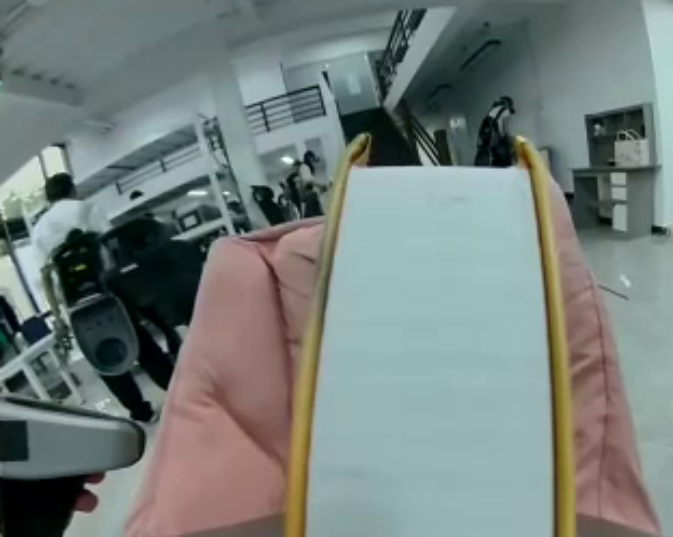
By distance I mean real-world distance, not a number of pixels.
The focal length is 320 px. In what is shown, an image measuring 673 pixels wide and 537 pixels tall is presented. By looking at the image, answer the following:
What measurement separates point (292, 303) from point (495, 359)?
53.6 cm

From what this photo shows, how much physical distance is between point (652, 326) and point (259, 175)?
321.0cm

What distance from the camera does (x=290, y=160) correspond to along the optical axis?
5.13 metres

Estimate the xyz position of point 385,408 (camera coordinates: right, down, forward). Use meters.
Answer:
(0.009, 0.030, 0.065)

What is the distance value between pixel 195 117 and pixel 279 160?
255.7 centimetres

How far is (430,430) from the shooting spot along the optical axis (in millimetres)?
61

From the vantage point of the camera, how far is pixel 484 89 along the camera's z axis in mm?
4584

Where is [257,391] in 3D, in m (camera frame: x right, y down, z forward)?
(-0.137, 0.197, 0.528)

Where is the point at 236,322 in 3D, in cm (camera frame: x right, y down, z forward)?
(-17.2, 8.7, 56.5)

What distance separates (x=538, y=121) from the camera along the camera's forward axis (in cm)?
362.8

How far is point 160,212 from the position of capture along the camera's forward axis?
2.91 metres

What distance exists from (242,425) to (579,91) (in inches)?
166.88

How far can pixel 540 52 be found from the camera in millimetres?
3218

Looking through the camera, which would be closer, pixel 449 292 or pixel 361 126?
pixel 449 292

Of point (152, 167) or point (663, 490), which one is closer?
point (663, 490)

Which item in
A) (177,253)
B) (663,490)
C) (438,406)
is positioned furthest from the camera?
(177,253)

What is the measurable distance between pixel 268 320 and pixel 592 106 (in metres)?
3.94

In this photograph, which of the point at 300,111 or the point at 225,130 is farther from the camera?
the point at 300,111

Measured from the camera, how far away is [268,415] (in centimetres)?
52.0

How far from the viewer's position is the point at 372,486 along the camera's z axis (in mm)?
57

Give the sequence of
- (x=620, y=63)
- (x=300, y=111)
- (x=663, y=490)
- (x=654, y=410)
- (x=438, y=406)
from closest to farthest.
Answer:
(x=438, y=406) → (x=663, y=490) → (x=654, y=410) → (x=620, y=63) → (x=300, y=111)

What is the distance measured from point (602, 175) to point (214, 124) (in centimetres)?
375.1

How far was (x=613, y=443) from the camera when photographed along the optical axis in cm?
18.0
